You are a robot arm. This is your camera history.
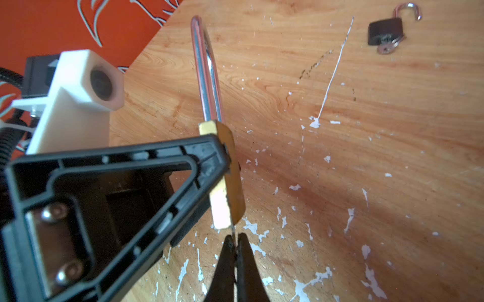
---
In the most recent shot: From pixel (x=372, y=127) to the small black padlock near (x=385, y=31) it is 12.1 centimeters.
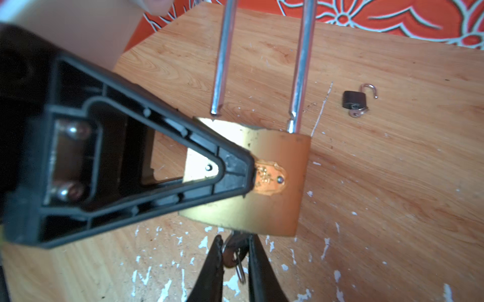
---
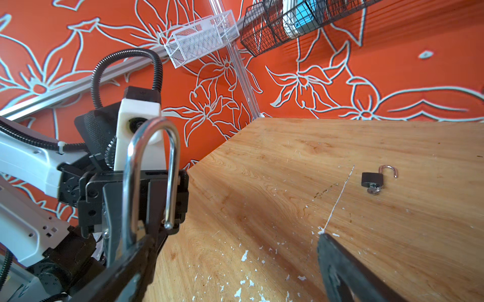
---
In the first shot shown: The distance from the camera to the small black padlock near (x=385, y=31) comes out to 20.4 centimeters.
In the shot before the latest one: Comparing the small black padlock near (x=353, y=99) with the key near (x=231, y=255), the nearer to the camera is the key.
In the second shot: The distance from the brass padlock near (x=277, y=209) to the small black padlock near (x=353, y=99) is 27.5 centimeters.
